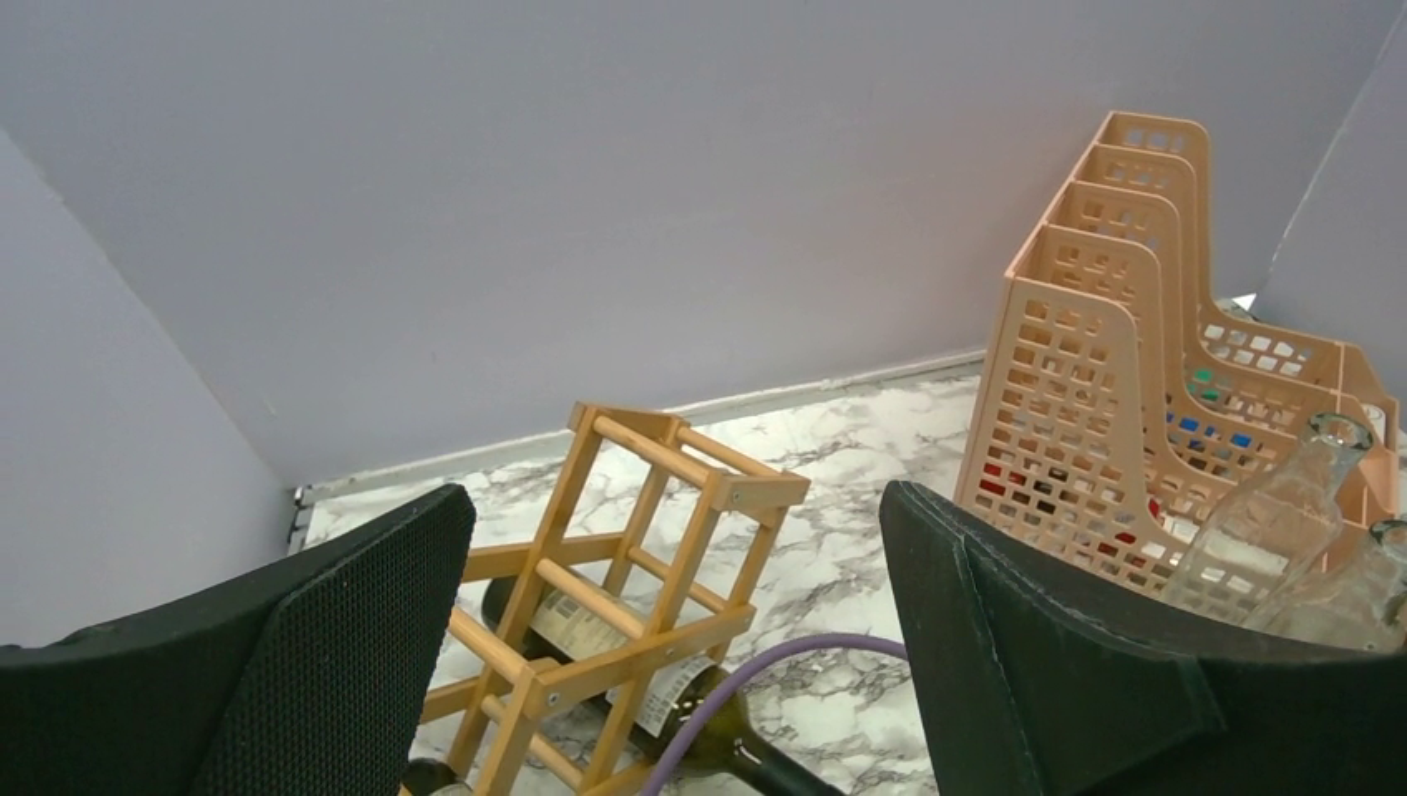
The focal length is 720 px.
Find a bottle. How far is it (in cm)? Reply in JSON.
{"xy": [1273, 526], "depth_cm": 42.2}
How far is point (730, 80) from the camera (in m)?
0.604
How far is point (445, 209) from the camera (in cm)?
62.9
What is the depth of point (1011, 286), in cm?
49.1
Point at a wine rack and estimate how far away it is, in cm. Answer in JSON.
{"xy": [520, 692], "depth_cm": 34.2}
